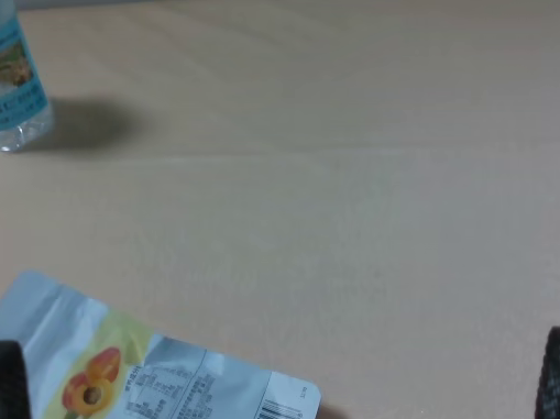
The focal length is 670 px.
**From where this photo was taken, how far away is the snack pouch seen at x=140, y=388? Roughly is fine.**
0.37 meters or so.

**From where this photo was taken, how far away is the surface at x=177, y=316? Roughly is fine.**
0.43 meters or so.

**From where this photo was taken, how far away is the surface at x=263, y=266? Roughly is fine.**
0.46 meters or so.

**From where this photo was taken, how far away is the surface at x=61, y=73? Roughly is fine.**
0.59 meters or so.

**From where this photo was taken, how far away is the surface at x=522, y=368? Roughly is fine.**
0.41 meters or so.

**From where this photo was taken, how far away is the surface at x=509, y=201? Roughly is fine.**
0.50 meters or so.

